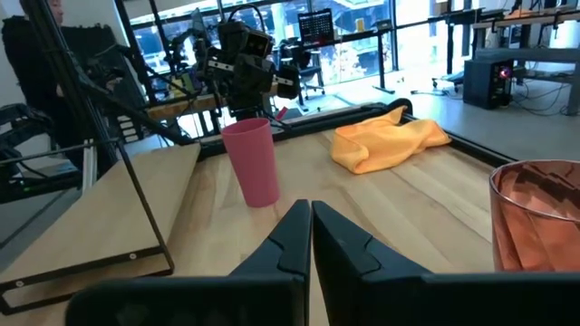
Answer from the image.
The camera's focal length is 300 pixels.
### If the image is turned a quarter turn counterclockwise, does the orange patterned tumbler end up higher or lower than the cup?
Higher.

### Moving the orange patterned tumbler only sideways to close the gap with the cup, does it go left or right?
Left.

### Of the cup and the orange patterned tumbler, is the cup the one that isn't nearer the camera?
Yes.

### Does the cup fall short of being as close to the camera as the orange patterned tumbler?
Yes.

